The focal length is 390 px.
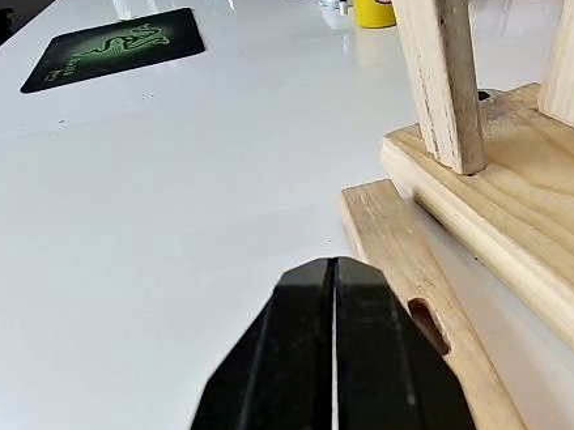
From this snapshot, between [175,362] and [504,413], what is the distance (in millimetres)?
144

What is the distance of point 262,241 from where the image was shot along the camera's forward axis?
9.78 inches

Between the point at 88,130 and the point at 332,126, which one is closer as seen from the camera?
the point at 332,126

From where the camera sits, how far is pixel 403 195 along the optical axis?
9.94 inches

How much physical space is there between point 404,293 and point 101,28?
0.78 meters

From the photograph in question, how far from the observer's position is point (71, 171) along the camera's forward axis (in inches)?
14.38

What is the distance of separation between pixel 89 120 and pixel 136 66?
0.504 feet

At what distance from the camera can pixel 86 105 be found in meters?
0.48

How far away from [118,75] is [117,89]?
5.6 cm

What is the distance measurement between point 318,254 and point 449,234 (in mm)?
76

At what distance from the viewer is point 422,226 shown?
226 millimetres

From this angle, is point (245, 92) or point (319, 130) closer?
point (319, 130)

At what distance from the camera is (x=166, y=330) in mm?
209

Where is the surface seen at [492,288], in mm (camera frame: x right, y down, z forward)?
(102, 36, 185)

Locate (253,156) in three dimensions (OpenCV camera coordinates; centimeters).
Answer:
(-2.7, -4.7, 33.1)

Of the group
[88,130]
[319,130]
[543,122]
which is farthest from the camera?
[88,130]

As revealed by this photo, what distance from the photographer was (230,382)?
0.206ft

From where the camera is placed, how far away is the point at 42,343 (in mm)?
220

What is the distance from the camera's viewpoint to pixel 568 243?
16.8cm

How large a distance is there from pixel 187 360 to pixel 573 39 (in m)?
0.28

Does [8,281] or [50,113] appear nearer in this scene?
[8,281]

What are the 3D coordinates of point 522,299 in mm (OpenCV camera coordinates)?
(110, 40, 173)

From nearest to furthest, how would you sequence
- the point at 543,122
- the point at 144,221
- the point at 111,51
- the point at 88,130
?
the point at 543,122 < the point at 144,221 < the point at 88,130 < the point at 111,51
